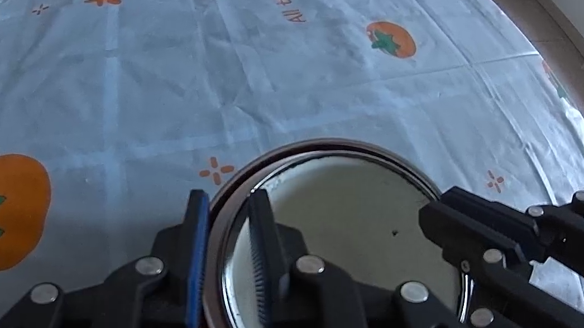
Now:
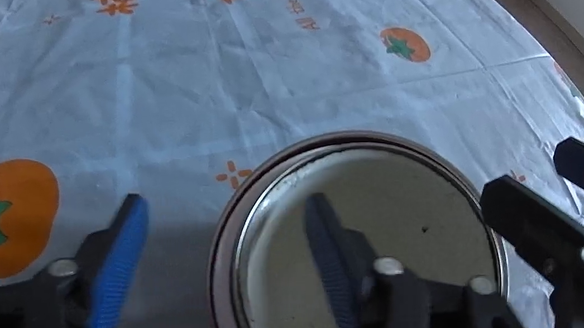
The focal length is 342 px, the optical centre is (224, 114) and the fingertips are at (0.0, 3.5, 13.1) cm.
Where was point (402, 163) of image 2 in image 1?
[374, 170]
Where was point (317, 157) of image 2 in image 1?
[297, 163]
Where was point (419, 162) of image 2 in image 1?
[389, 169]
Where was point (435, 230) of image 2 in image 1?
[404, 233]
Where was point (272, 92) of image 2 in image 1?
[256, 87]
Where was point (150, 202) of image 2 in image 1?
[136, 195]
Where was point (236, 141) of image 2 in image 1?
[219, 137]
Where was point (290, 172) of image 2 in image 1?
[272, 176]
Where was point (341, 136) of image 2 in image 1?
[319, 143]
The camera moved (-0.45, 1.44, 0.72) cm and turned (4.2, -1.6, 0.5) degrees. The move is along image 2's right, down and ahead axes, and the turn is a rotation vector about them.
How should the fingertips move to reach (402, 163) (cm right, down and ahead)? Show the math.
In image 1: (374, 170)
Lens distortion: large, but it mostly cancels out here
Corrected for the turn = (374, 170) rotated by (-4.2, 1.6, -0.5) degrees = (388, 196)
Parallax in y = 196 - 163 = 33 px
Pixels from centre = 196 - 114 = 82 px
Depth = (focal length × move down - pixels from centre × move ahead) / parallax = (342 × 1.44 - 82 × 0.72) / 33 = (492.48 - 59.04) / 33 = 433.44 / 33 = 13.1 cm
Right of the camera ≈ 7.6 cm
Down from the camera ≈ 2.1 cm
From the fingertips = (right, down, depth) - fingertips = (7.6, 2.1, 13.1) - (0.0, 3.5, 13.1) = (7.6, -1.4, 0.0) cm
Between the fingers? no
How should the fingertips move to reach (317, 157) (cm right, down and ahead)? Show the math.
In image 1: (297, 163)
Lens distortion: small
Corrected for the turn = (297, 163) rotated by (-4.2, 1.6, -0.5) degrees = (309, 189)
Parallax in y = 189 - 157 = 32 px
Pixels from centre = 189 - 114 = 75 px
Depth = (focal length × move down - pixels from centre × move ahead) / parallax = (342 × 1.44 - 75 × 0.72) / 32 = (492.48 - 54) / 32 = 438.48 / 32 = 13.7 cm
Right of the camera ≈ 3.9 cm
Down from the camera ≈ 1.8 cm
From the fingertips = (right, down, depth) - fingertips = (3.9, 1.8, 13.7) - (0.0, 3.5, 13.1) = (3.9, -1.7, 0.6) cm
Between the fingers? maybe
